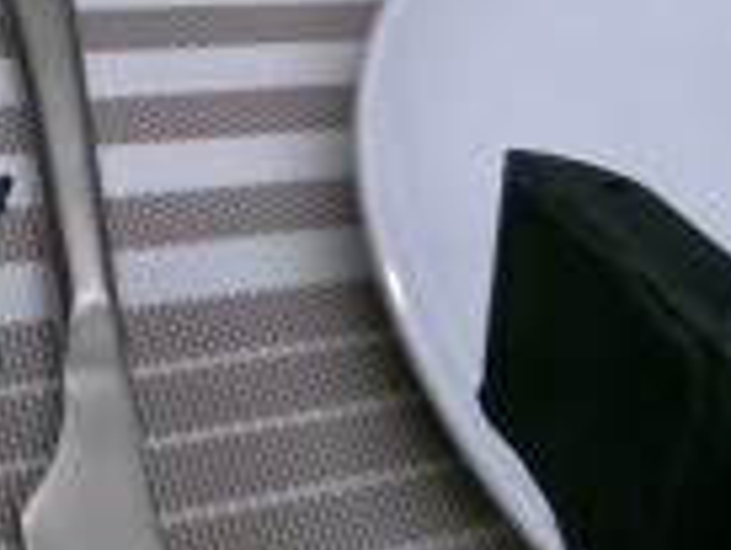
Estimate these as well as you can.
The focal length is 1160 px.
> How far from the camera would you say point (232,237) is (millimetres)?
The camera is 215 mm from point (232,237).
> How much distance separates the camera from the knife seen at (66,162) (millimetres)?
Close to 205 mm.
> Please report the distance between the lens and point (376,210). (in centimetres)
That's 21 cm.
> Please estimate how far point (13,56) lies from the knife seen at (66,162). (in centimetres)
Roughly 3 cm.
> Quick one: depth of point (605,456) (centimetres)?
Maybe 9 cm.
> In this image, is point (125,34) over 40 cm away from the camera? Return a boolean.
False
